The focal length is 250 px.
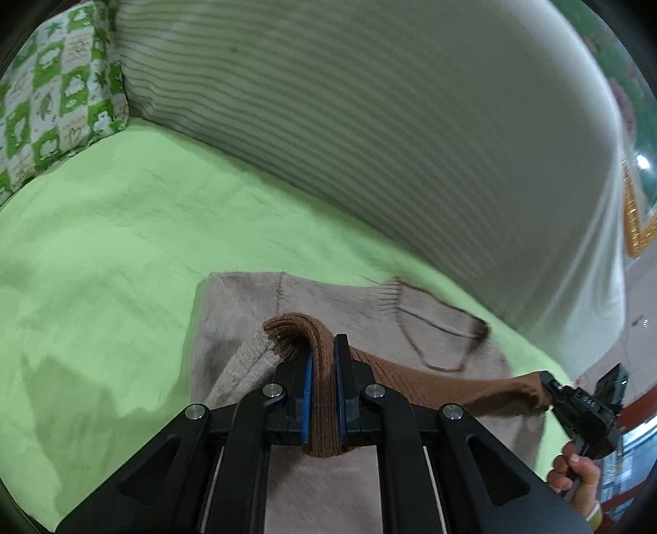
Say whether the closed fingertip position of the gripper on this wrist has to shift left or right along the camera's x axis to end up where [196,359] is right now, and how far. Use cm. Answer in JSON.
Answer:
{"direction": "left", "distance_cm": 7.8}

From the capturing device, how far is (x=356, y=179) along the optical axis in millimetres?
244

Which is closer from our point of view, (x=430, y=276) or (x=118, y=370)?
(x=118, y=370)

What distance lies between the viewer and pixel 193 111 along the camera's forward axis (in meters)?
0.20

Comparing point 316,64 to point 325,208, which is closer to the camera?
point 316,64

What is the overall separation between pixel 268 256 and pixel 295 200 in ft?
0.22

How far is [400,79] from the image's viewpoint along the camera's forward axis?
0.529 feet

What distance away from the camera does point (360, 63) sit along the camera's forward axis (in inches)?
6.16

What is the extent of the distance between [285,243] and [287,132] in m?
0.11

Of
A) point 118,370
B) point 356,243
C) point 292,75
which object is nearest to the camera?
point 118,370

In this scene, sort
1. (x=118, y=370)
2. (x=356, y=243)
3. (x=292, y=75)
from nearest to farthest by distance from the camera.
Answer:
(x=118, y=370), (x=292, y=75), (x=356, y=243)

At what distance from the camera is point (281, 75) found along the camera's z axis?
0.559ft

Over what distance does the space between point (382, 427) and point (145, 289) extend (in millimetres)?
176

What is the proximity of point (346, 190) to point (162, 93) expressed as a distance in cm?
23.4

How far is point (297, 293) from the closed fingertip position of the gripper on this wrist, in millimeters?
63

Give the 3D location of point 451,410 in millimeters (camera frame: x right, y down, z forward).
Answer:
(40, 42, 65)

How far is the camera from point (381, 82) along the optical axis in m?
0.17

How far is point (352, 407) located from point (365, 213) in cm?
22.6

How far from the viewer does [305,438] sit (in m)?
0.06

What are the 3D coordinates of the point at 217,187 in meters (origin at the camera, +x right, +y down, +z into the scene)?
(-0.102, -0.084, 0.215)

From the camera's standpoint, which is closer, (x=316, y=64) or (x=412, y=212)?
(x=316, y=64)

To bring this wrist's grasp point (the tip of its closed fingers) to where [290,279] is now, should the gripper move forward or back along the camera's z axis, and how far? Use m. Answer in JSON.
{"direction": "forward", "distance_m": 0.059}

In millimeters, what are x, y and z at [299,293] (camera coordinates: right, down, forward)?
(-18, 12, 188)

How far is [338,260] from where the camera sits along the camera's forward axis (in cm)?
23.4

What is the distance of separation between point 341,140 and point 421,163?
0.08 m

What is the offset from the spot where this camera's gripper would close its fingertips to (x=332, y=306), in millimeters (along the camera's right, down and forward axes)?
(6, -11, 66)

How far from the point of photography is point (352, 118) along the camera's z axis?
19.6 cm
